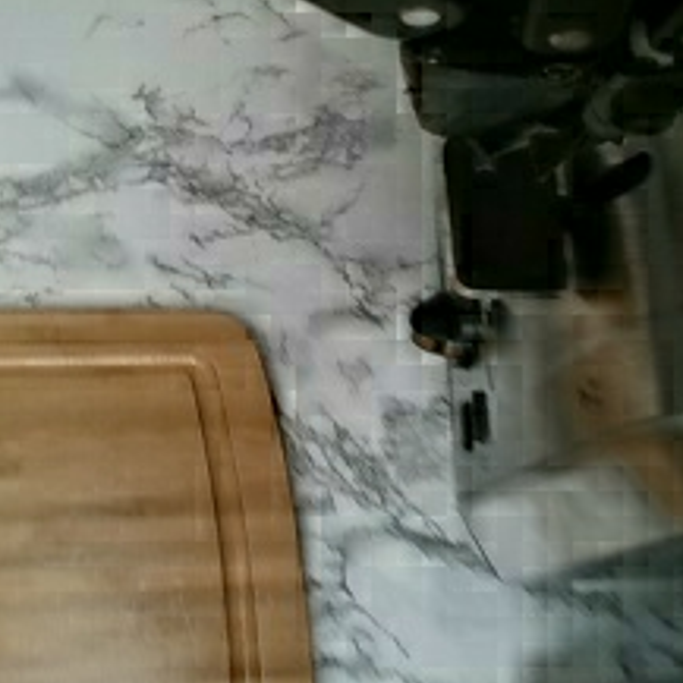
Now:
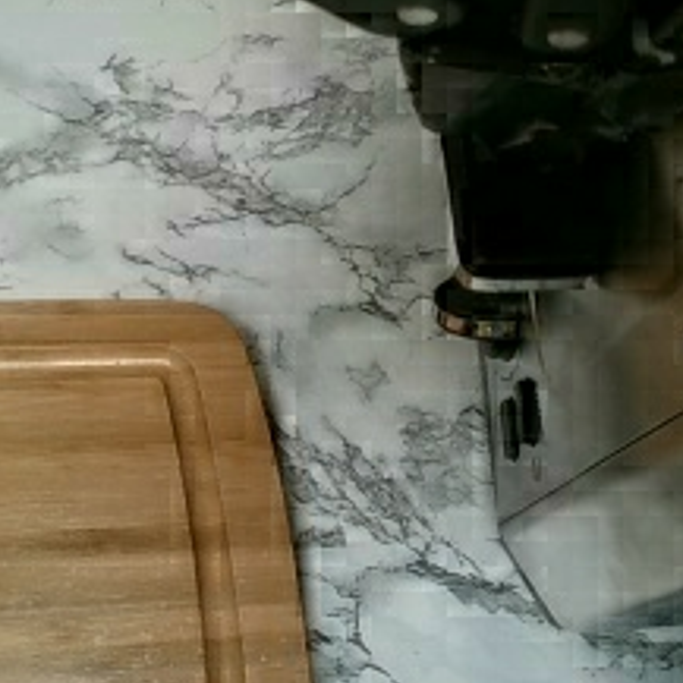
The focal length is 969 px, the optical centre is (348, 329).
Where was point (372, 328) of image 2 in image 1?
[360, 330]
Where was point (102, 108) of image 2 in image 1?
[134, 133]
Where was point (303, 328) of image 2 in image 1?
[303, 329]
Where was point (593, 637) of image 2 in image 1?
[530, 588]
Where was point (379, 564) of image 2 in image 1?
[362, 526]
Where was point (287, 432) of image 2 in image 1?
[289, 416]
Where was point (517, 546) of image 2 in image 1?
[471, 520]
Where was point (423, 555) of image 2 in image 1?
[397, 518]
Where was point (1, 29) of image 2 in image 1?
[47, 60]
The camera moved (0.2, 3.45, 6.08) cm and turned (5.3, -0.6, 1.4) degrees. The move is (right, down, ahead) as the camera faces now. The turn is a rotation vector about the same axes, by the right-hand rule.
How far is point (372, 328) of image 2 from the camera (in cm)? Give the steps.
Same point in image 1: (360, 330)
Lens distortion: small
Without the rotation = (360, 330) rotated by (-5.3, 0.6, -1.4) degrees = (371, 419)
Shift in y = 419 - 328 = 91 px
Pixels from centre = 419 - 329 = 90 px
Depth = (focal length * move down - pixels from centre * move ahead) / shift = (969 * 3.45 - 90 * 6.08) / 91 = (3343.05 - 547.2) / 91 = 2795.85 / 91 = 30.7 cm
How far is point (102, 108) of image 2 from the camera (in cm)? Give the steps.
Same point in image 1: (134, 133)
Lens distortion: small
Without the rotation = (134, 133) rotated by (-5.3, 0.6, -1.4) degrees = (144, 230)
Shift in y = 230 - 108 = 122 px
Pixels from centre = 230 - 329 = -99 px
Depth = (focal length * move down - pixels from centre * move ahead) / shift = (969 * 3.45 - (-99) * 6.08) / 122 = (3343.05 - (-601.92)) / 122 = 3944.97 / 122 = 32.3 cm
